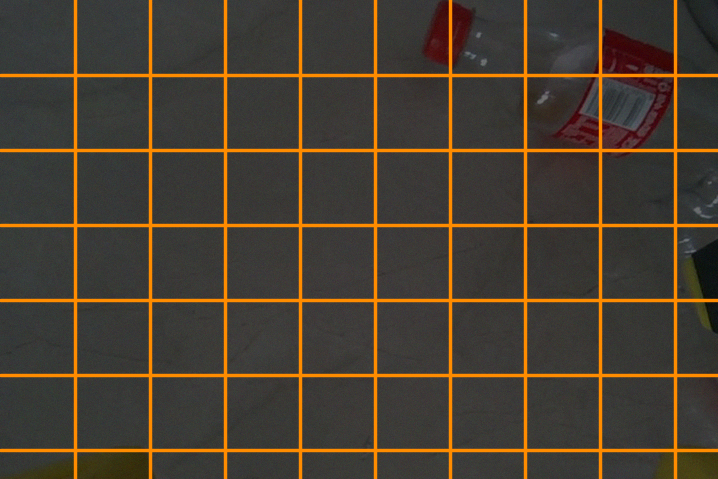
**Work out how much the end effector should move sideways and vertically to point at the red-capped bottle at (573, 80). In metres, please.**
right 0.090m; up 0.055m

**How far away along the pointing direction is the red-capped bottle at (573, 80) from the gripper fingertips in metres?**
0.209m

